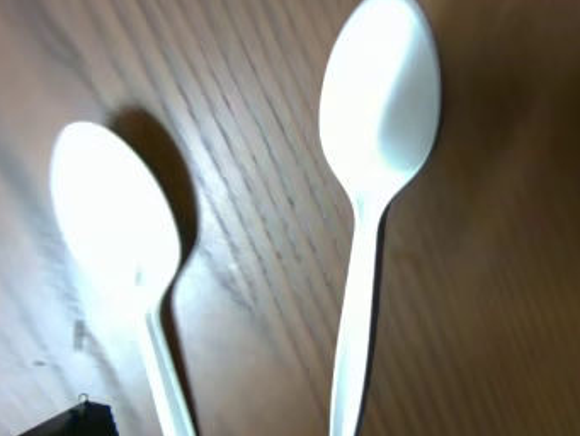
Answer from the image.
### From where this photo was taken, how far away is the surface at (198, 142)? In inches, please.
7.5 in.

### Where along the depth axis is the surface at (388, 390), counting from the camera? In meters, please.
0.205 m.

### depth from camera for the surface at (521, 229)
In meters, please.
0.181 m.

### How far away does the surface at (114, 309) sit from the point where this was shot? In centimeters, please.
21.3 cm.

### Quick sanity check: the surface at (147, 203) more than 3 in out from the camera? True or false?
True.

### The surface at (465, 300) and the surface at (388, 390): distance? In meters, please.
0.046 m.

